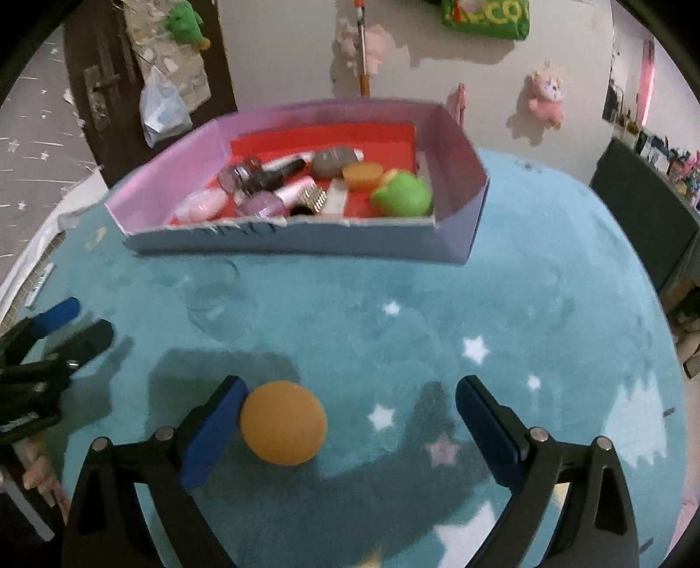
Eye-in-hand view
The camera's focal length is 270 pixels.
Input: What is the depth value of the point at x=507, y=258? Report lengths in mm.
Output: Roughly 176 millimetres.
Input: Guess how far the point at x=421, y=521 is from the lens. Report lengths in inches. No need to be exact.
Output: 3 inches.
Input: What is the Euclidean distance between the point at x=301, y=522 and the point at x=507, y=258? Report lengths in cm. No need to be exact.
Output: Close to 21 centimetres.
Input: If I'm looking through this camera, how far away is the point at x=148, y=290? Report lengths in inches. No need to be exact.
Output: It's roughly 7 inches from the lens.
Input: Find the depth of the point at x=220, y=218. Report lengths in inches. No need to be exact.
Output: Around 9 inches.
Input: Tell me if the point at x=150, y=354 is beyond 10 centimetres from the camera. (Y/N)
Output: Y.
